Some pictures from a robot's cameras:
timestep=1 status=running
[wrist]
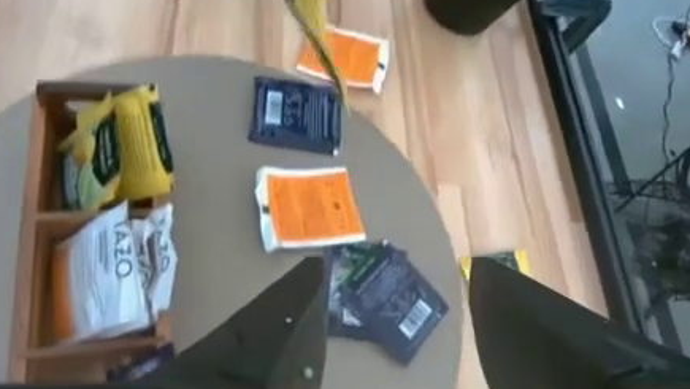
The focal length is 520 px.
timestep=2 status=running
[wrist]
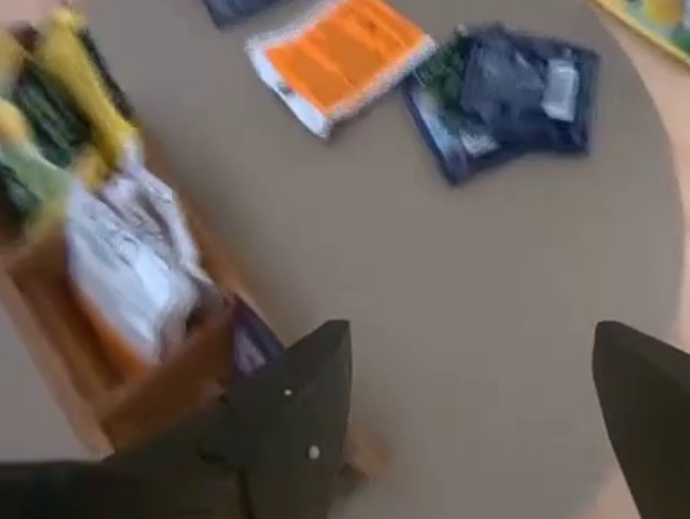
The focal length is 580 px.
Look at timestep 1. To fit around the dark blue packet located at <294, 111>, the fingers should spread 7.4 centimeters.
